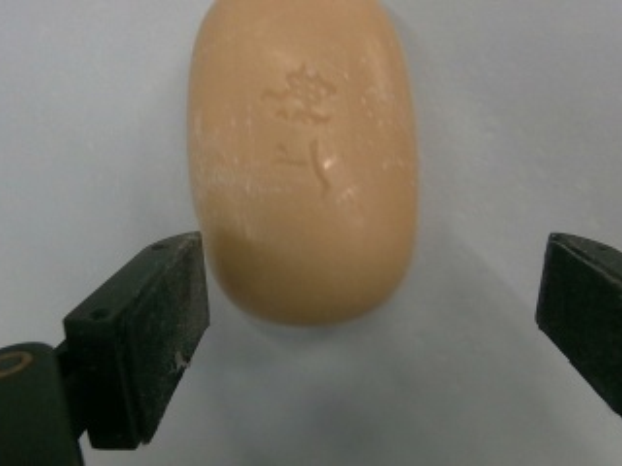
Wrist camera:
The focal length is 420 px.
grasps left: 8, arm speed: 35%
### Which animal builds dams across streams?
The beaver

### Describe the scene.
A rounded, orange-tan bar that looks like soap lies on a plain light grey surface, with characters embossed on its top. Two dark gripper fingers reach in from the left and right edges. Nothing else is on the surface in view.

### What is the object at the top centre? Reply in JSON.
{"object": "bar of soap"}

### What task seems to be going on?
The gripper seems to be about to grasp the object lying in front of it.

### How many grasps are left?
8 grasps

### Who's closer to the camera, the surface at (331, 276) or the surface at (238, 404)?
surface at (331, 276)

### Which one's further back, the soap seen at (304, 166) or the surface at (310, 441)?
surface at (310, 441)

